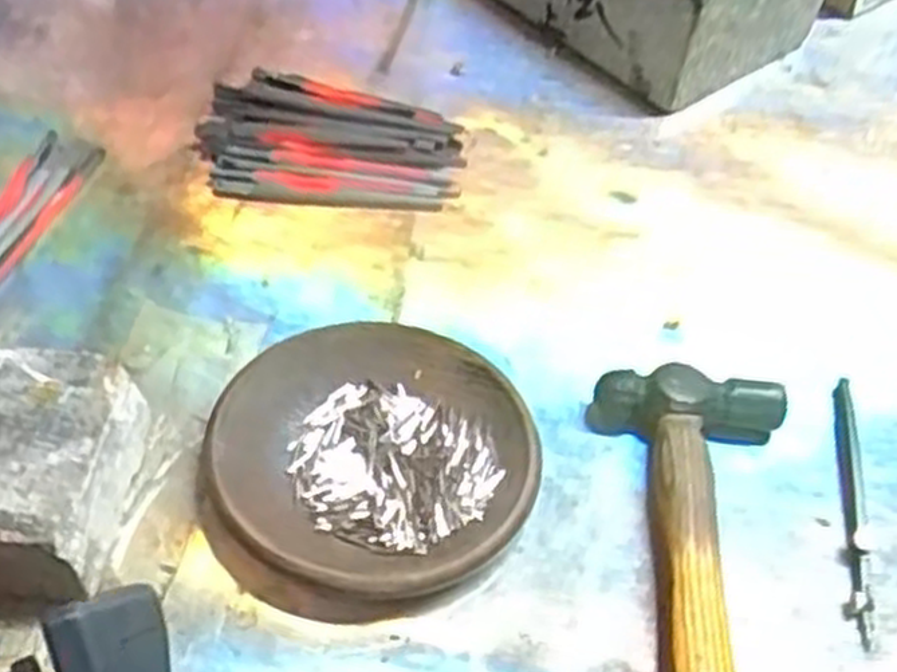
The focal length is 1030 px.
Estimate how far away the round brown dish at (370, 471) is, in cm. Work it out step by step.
Opposite edges: (198, 471), (541, 471)
True span across the view ≈ 12.2 cm
Apparent span = 541 - 198 = 343 px
Depth = focal length × true span / apparent span = 1030 × 12.2 / 343 = 36.6 cm
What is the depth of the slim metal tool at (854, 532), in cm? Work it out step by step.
Opposite edges: (847, 381), (861, 646)
True span across the view ≈ 9.1 cm
Apparent span = √((861 - 847)² + (646 - 381)²) = 265 px
Depth = focal length × true span / apparent span = 1030 × 9.1 / 265 = 35.4 cm
